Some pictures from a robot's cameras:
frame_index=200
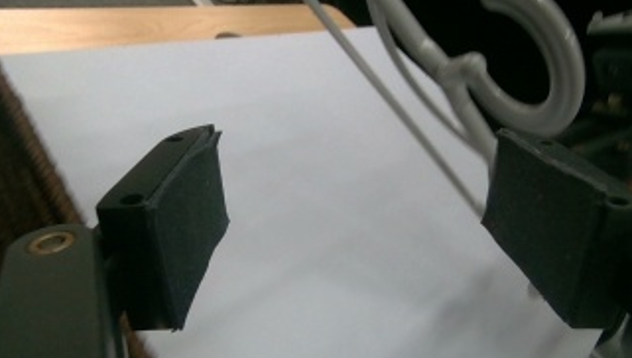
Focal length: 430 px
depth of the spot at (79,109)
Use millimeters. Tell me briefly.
I'd estimate 364 mm.
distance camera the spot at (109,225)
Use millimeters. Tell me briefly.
Approximately 76 mm.
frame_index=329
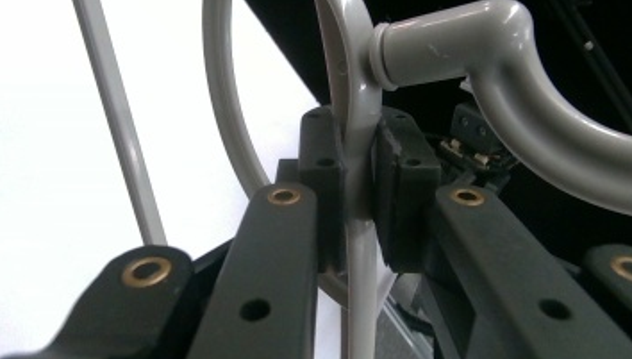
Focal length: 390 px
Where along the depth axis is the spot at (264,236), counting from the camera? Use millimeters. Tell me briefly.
Somewhere near 69 mm.
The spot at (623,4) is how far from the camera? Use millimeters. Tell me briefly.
Its depth is about 775 mm.
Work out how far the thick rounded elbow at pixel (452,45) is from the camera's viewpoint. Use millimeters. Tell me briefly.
About 87 mm from the camera.
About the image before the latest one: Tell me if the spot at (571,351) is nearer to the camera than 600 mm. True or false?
True.
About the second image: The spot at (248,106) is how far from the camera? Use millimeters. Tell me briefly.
Roughly 456 mm from the viewpoint.
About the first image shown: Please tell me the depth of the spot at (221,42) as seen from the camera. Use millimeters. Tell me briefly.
Looks like 512 mm.
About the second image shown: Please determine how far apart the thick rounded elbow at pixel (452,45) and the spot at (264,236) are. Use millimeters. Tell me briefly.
About 60 mm apart.
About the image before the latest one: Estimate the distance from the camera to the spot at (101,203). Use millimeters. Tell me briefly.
Around 76 mm.
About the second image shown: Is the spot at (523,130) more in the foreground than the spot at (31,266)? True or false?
True.
